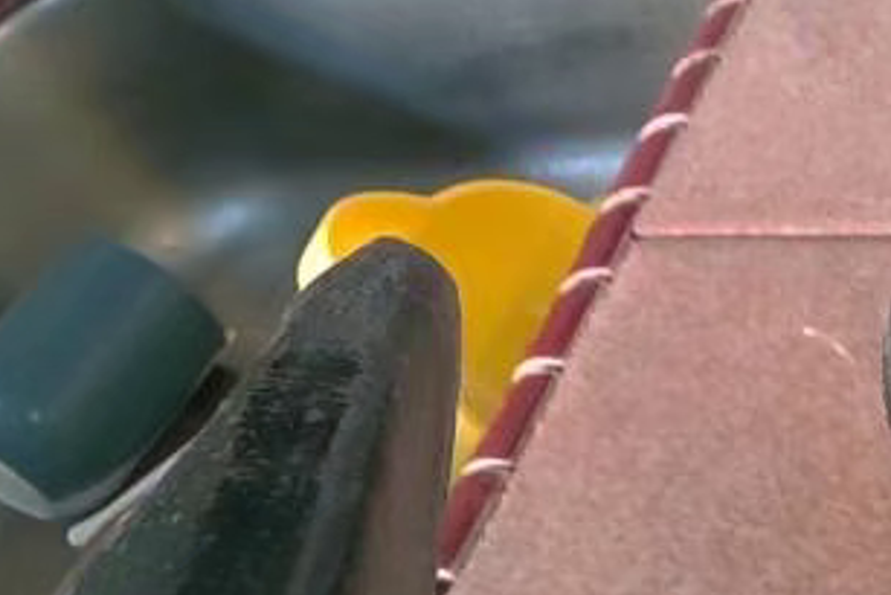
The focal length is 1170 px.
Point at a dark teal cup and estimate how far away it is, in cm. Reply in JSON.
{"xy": [88, 367], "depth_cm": 44.5}
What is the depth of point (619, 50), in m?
0.412
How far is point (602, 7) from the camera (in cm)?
40.1
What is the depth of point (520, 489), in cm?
16.4
